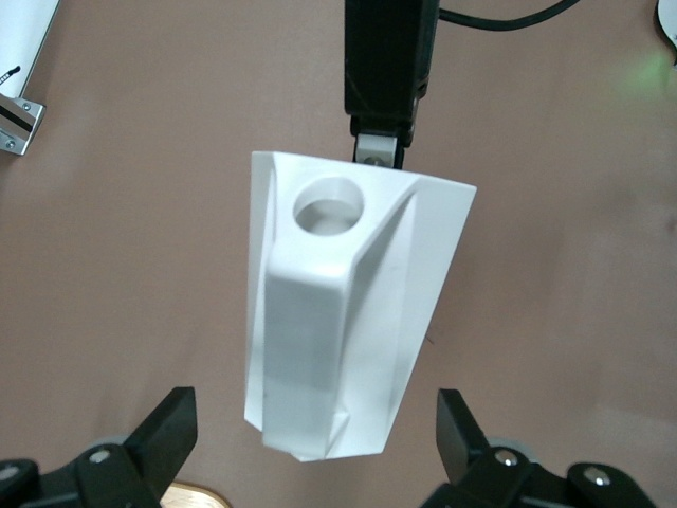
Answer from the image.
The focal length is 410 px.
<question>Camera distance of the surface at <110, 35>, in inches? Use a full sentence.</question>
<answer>From where the picture was taken, the surface at <110, 35> is about 24.4 inches away.</answer>
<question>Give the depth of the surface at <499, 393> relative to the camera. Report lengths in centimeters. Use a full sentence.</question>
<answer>The surface at <499, 393> is at a depth of 62.2 centimeters.</answer>
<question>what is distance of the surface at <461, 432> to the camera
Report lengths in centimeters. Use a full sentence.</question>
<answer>The depth of the surface at <461, 432> is 12.0 centimeters.</answer>
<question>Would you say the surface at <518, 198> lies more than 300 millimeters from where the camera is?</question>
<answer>Yes.</answer>
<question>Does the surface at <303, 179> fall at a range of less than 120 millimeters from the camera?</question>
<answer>No.</answer>
